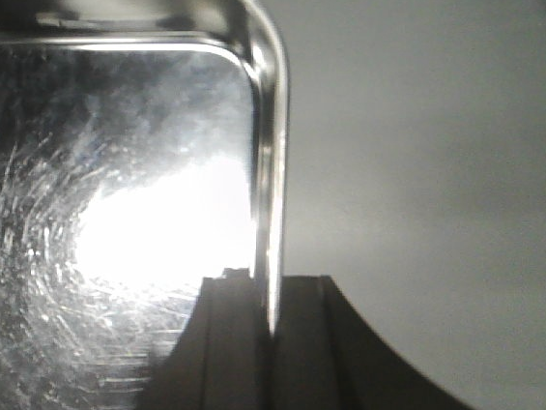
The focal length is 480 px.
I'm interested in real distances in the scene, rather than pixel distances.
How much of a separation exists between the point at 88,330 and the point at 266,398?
0.077 metres

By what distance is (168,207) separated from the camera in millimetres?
137

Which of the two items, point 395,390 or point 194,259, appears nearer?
point 395,390

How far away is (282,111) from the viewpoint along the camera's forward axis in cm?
13.1

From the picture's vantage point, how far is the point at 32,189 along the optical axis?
0.456 feet

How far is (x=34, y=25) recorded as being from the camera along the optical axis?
0.138m

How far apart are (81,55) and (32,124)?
2.5cm

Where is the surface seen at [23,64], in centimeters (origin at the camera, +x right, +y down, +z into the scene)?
(-7.6, -4.3, 14.3)

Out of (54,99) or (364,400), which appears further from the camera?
(54,99)

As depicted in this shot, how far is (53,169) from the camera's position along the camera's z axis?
0.138 metres

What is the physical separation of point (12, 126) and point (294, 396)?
0.115m

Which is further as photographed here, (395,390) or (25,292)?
(25,292)

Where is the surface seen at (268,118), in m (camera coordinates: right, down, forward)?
(-0.001, -0.026, 0.142)

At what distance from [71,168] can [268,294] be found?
0.073m

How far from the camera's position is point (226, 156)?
0.139 metres

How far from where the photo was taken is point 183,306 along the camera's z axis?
0.457 feet

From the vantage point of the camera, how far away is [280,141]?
13.2 centimetres

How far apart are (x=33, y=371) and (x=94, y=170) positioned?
0.198 ft

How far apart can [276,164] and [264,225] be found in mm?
20

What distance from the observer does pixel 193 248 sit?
13.6 centimetres

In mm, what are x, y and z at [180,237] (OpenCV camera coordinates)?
(-27, 9, 136)
